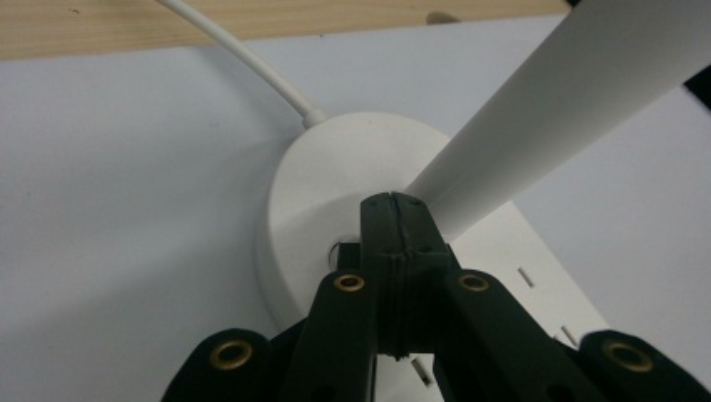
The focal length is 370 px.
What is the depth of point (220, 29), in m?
0.157
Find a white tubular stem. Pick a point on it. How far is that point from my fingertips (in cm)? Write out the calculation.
Where the fingertips would meet: pixel (386, 225), depth: about 11.4 cm
White tubular stem: pixel (627, 46), depth: about 5.7 cm
Ahead = object depth - fingertip depth = 5.7 - 11.4 = -5.7 cm
Right of the fingertips: about 3.3 cm
Down from the fingertips: about -3.2 cm
Distance = sqrt(ahead^2 + right^2 + down^2) = sqrt((-5.7)^2 + 3.3^2 + (-3.2)^2) = 7.3 cm
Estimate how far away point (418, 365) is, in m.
0.089
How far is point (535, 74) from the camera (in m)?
0.069
